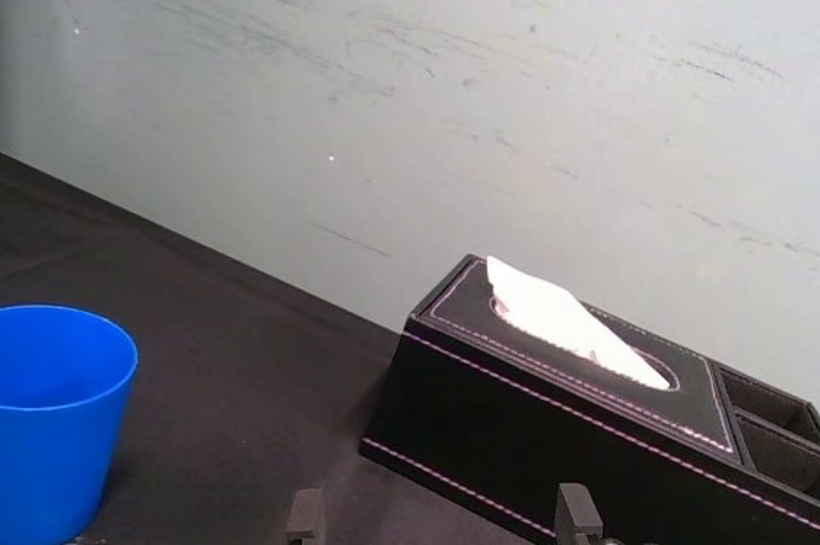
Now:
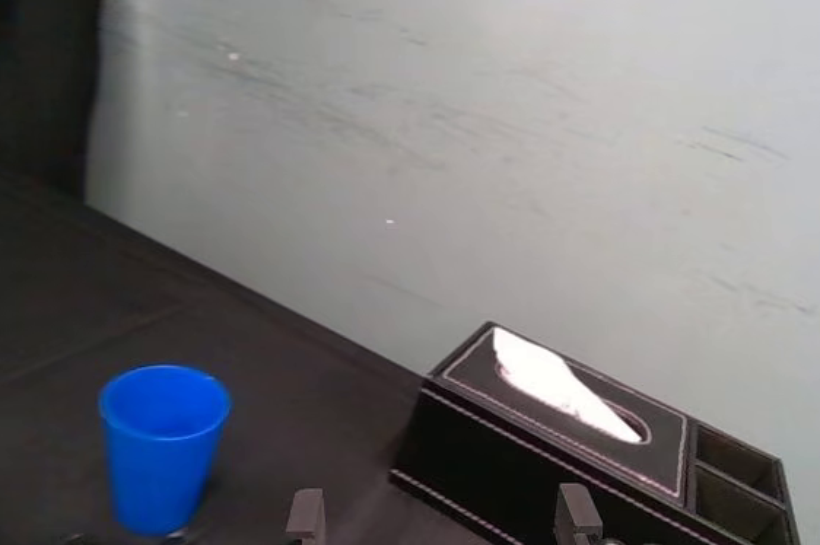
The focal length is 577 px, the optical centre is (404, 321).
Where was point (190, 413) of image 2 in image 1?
[83, 373]
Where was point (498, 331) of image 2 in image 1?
[491, 260]
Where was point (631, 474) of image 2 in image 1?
[674, 427]
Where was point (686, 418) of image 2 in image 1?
[706, 361]
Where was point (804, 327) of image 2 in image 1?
[789, 264]
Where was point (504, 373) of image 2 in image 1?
[500, 311]
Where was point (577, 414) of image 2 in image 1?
[594, 358]
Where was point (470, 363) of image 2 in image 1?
[459, 299]
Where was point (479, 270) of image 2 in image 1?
[435, 211]
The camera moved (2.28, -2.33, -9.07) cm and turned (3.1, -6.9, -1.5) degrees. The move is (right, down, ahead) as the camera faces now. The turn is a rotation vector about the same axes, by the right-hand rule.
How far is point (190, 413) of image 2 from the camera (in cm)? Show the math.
Match in image 1: (83, 373)
Lens distortion: small
With the camera's turn undone = (83, 373) rotated by (-3.1, 6.9, 1.5) degrees = (166, 394)
Disparity in x = 166 - 190 = -24 px
Pixels from centre = 166 - 404 = -238 px
Depth = (focal length * move right - pixels from centre * move ahead) / disparity = (577 * 2.28 - (-238) * (-9.07)) / (-24) = (1315.56 - 2158.66) / (-24) = -843.1 / (-24) = 35.1 cm
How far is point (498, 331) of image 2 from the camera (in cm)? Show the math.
Match in image 1: (491, 260)
Lens distortion: small
With the camera's turn undone = (491, 260) rotated by (-3.1, 6.9, 1.5) degrees = (564, 294)
Disparity in x = 564 - 498 = 66 px
Pixels from centre = 564 - 404 = 160 px
Depth = (focal length * move right - pixels from centre * move ahead) / disparity = (577 * 2.28 - 160 * (-9.07)) / 66 = (1315.56 - (-1451.2)) / 66 = 2766.76 / 66 = 41.9 cm
